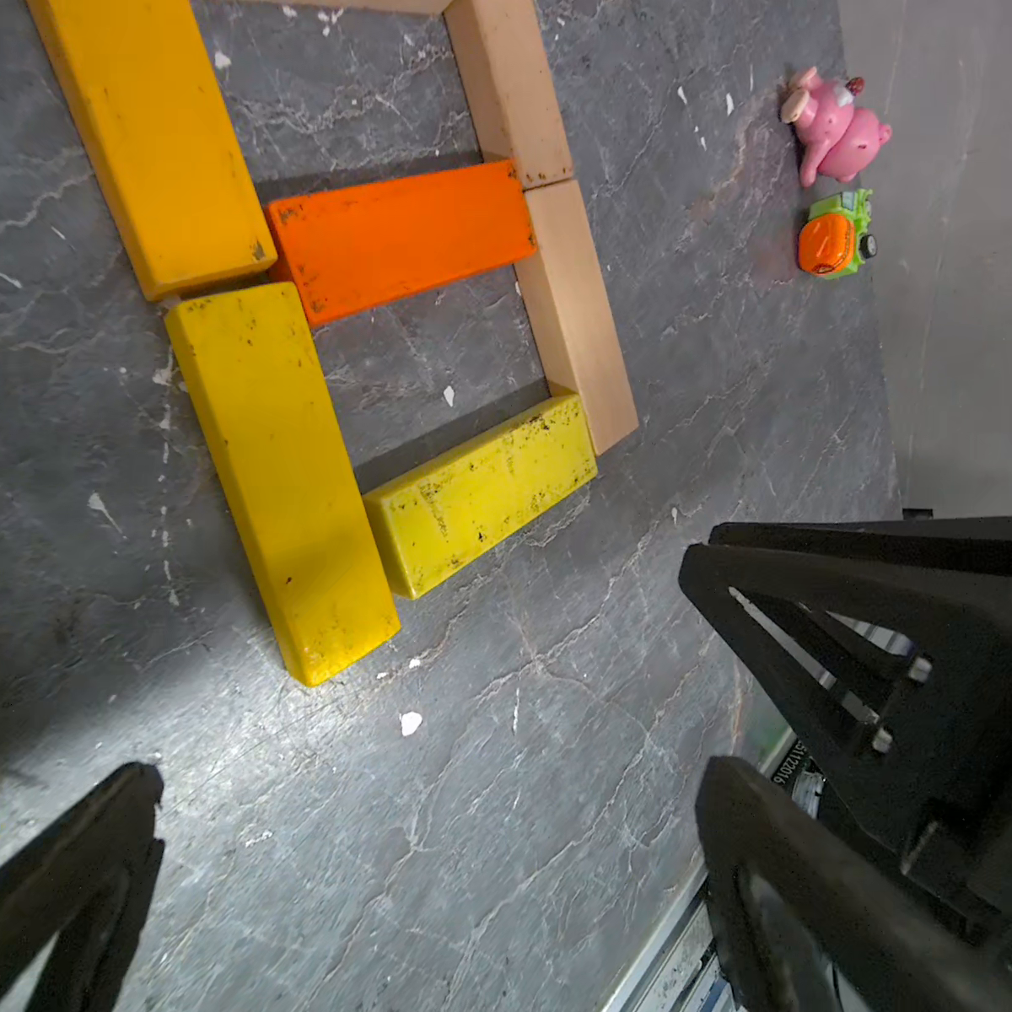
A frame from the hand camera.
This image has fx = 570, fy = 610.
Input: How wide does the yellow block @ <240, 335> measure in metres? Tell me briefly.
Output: The true width of the yellow block @ <240, 335> is 0.03 m.
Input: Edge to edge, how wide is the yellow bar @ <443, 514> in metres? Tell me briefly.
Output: The yellow bar @ <443, 514> is roughly 0.03 m across.
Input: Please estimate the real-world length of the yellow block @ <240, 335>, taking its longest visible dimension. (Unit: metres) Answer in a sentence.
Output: The physical length of the yellow block @ <240, 335> comes to roughly 0.09 m.
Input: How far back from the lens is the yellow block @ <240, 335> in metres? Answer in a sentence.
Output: Along the camera's viewing axis, the yellow block @ <240, 335> is 0.13 m out.
